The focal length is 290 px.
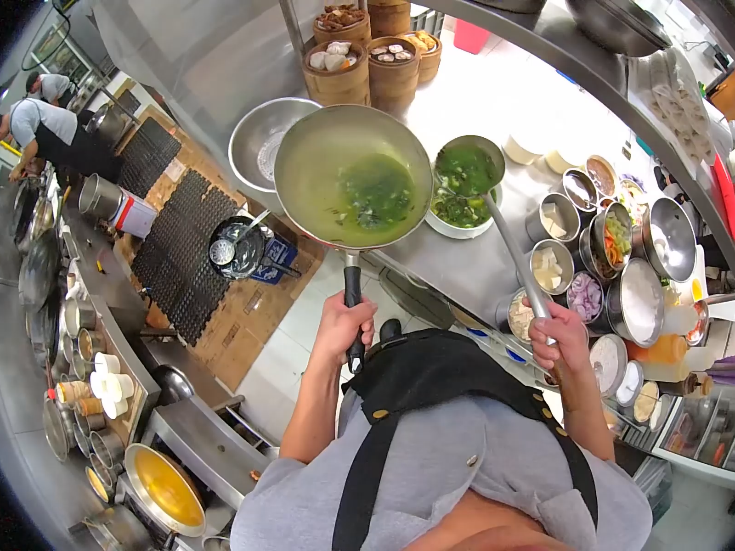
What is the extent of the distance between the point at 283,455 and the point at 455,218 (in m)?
0.557

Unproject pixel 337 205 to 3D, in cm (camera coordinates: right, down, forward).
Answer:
(-5.8, -13.4, 53.5)

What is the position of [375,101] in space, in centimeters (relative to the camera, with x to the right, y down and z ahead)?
(1.5, -45.5, 64.5)

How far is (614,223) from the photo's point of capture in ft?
1.530

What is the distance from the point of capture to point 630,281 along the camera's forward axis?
46.8 cm

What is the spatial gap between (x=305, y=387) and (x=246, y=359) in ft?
4.102

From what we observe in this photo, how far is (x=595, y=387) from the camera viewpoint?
0.276m

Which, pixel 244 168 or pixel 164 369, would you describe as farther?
pixel 164 369

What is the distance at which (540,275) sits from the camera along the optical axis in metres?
0.571

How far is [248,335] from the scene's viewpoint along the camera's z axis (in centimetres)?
143.9

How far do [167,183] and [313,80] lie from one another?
1.804 m

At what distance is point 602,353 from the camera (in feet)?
1.649

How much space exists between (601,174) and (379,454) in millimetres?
859

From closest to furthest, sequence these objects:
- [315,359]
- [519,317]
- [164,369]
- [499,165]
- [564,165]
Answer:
[315,359] → [499,165] → [519,317] → [564,165] → [164,369]

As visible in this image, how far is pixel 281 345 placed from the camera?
139.8cm

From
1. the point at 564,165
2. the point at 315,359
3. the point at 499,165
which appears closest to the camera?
the point at 315,359

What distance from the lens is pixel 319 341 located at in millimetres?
378

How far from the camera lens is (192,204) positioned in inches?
61.47

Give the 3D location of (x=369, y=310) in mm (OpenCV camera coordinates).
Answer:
(3, 50, 397)

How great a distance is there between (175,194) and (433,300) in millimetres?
1793

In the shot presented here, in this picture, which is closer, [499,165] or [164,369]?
[499,165]

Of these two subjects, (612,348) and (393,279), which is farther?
(393,279)

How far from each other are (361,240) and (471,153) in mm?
268
